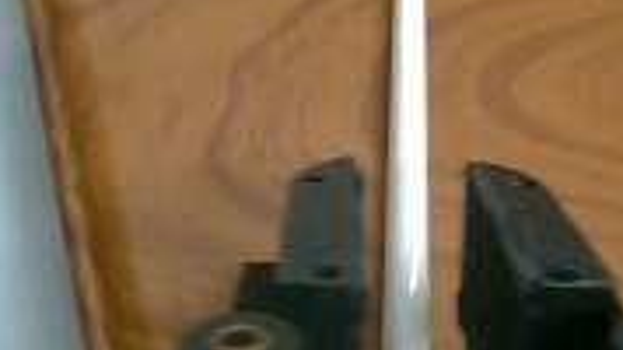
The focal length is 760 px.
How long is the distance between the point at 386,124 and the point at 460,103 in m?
0.017

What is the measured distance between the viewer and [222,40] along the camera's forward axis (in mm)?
131

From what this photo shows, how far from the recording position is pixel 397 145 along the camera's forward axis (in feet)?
0.424

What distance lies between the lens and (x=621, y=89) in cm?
15.9

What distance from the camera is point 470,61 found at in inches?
5.83

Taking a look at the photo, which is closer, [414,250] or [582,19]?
[414,250]

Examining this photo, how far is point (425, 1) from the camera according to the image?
15.2 centimetres

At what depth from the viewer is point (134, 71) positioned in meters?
0.123

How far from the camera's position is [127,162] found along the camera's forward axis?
0.377ft

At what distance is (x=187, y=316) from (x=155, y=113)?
0.109 feet

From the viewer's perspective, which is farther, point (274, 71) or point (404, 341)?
point (274, 71)

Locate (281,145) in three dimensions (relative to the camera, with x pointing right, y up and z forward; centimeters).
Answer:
(-0.5, 0.5, 12.5)

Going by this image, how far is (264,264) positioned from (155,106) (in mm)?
32

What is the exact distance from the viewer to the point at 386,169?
0.127 metres

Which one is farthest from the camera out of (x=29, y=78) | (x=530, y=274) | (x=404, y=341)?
(x=29, y=78)

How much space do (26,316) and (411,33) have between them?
83mm

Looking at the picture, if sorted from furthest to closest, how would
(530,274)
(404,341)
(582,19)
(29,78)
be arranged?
1. (582,19)
2. (29,78)
3. (404,341)
4. (530,274)

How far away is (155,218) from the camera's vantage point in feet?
0.367

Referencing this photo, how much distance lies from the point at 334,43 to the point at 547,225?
6.7 centimetres

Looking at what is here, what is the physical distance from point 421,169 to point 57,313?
2.34 inches

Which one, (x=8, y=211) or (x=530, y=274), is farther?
(x=8, y=211)

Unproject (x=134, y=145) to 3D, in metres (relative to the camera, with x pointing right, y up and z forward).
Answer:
(-0.027, 0.004, 0.116)

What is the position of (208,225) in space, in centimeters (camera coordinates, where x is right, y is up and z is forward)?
(-1.5, -0.8, 11.4)
